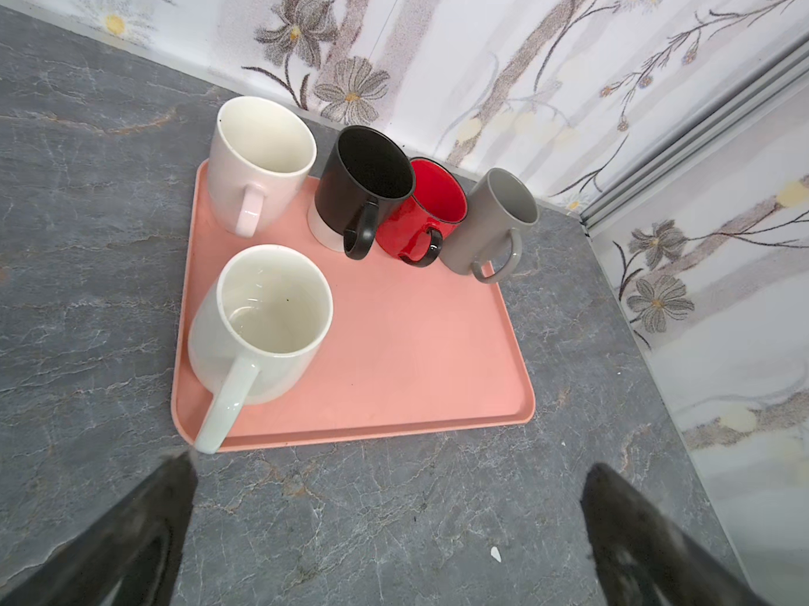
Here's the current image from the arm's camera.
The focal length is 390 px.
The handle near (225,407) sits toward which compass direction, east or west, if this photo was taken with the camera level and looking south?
east

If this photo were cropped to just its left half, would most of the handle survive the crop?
yes

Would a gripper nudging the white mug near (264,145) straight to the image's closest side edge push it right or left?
left

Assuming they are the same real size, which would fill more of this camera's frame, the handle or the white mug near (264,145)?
the handle

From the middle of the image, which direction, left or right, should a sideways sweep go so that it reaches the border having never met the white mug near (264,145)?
right

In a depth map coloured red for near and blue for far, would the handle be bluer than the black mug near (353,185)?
no

